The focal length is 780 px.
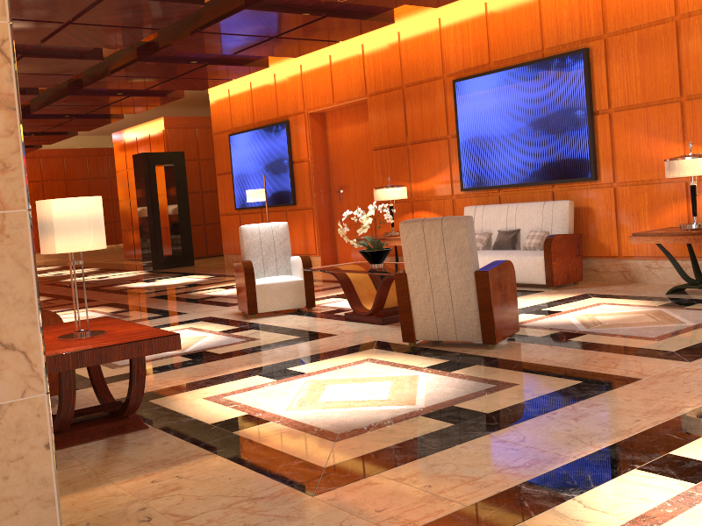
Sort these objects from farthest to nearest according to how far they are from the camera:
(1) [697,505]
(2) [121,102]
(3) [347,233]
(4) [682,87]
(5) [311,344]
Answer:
(2) [121,102] > (3) [347,233] > (4) [682,87] > (5) [311,344] > (1) [697,505]

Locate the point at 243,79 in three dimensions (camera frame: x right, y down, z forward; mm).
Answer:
(-1986, -3397, 14192)

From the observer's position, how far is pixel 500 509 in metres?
2.81

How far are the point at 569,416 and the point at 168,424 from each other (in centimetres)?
209

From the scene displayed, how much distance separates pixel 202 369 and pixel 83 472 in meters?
2.12

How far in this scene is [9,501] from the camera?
242 centimetres

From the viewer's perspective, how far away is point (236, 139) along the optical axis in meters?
14.5

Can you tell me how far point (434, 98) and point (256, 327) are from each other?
461cm

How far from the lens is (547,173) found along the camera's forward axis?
9.12m

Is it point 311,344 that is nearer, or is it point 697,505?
point 697,505

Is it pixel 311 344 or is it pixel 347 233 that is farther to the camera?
pixel 347 233

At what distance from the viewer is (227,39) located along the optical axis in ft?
31.5

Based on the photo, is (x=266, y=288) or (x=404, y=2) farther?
(x=404, y=2)

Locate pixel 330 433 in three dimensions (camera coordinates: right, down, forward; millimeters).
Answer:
(-103, 840, 3861)

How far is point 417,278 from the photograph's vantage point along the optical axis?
5725 mm

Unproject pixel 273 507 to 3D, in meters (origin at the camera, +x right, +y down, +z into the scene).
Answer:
(-0.30, 0.93, 2.98)

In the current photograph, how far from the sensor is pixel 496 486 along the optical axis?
3.04 metres

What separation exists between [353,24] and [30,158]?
770 inches

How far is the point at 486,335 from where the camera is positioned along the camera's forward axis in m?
5.55

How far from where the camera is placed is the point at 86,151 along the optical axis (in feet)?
88.2

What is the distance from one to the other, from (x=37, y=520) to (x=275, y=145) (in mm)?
11378

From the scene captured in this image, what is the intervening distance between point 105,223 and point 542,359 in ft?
80.2

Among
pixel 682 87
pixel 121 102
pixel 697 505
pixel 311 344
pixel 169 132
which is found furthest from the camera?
pixel 169 132
